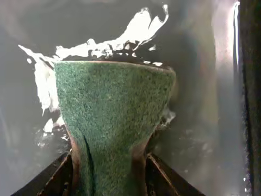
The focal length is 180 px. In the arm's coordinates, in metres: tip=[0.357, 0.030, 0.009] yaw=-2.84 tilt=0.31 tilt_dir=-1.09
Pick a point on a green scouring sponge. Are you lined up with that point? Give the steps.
Green scouring sponge: pixel (110, 114)
Where the gripper would land: (107, 162)
Offset right in the picture ≈ 0.001 m
Offset up in the picture ≈ 0.030 m
Picture right, in the arm's axes = (cos(yaw), sin(yaw)) = (cos(-2.84), sin(-2.84)) = (-0.955, -0.297)
Picture up, in the arm's axes = (-sin(yaw), cos(yaw)) = (0.297, -0.955)
Move = offset right × picture right + offset up × picture up = 0.001 × (-0.955, -0.297) + 0.030 × (0.297, -0.955) = (0.008, -0.029) m
Goal = tip + move = (0.357, 0.030) + (0.008, -0.029) = (0.365, 0.001) m
Length of the move = √(0.008² + (-0.029)²) = 0.030 m
Lined up (within 0.02 m)? 0.030 ≥ 0.02, so no
